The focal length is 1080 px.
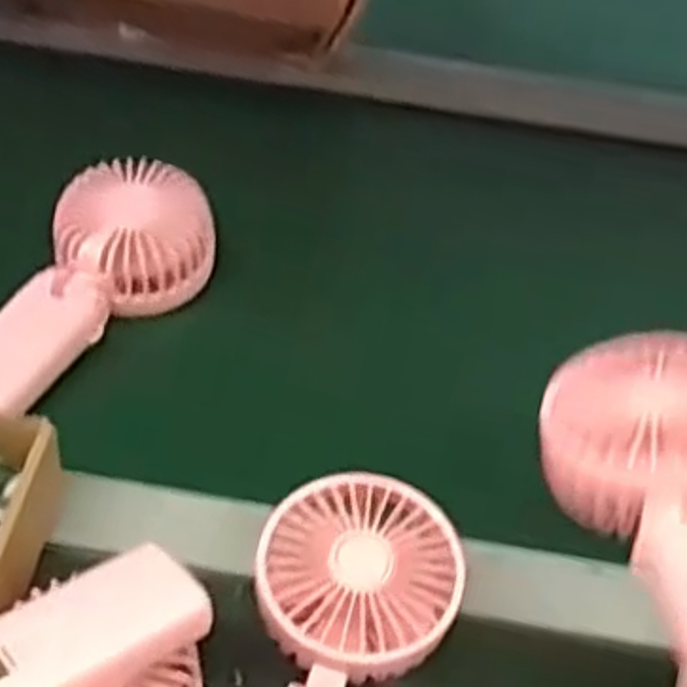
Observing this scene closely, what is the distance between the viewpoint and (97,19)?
751mm

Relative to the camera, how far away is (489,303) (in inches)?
34.03

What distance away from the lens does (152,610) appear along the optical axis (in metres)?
0.397

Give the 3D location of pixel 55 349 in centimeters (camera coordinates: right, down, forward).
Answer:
(-14.8, 0.4, 55.6)

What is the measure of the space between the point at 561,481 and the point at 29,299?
0.294 meters

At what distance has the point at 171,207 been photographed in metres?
0.594

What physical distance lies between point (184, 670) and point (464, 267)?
19.95 inches

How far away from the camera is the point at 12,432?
48.7cm

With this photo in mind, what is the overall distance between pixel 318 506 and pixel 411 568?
0.160 ft

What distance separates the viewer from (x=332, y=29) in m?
0.751

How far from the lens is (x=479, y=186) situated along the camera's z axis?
2.810 feet

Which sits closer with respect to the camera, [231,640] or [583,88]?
[231,640]

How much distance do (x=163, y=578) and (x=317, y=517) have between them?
0.264 ft

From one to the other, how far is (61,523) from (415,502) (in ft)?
0.545

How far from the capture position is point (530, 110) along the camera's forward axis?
818 mm

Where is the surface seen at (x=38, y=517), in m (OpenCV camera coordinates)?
(-0.132, 0.075, 0.456)

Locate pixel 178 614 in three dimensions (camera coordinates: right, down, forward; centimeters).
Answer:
(-6.3, 10.3, 40.0)

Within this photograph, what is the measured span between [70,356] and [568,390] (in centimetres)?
25.6

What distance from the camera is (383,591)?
0.447m
